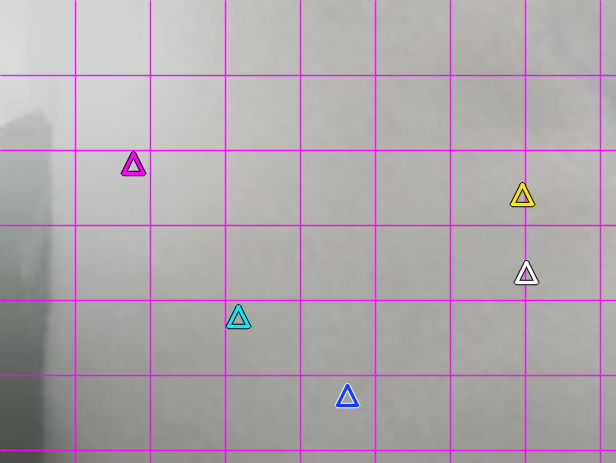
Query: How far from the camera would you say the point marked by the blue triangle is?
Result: Estimated at 67 mm.
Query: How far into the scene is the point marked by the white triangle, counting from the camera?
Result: It's about 68 mm away.
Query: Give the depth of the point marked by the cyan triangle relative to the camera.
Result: 69 mm.
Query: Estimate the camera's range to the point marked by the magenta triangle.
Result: I'd say 74 mm.
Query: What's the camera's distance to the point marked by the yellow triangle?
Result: Depth: 69 mm.
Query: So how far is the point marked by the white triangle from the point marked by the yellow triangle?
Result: Estimated: 6 mm.
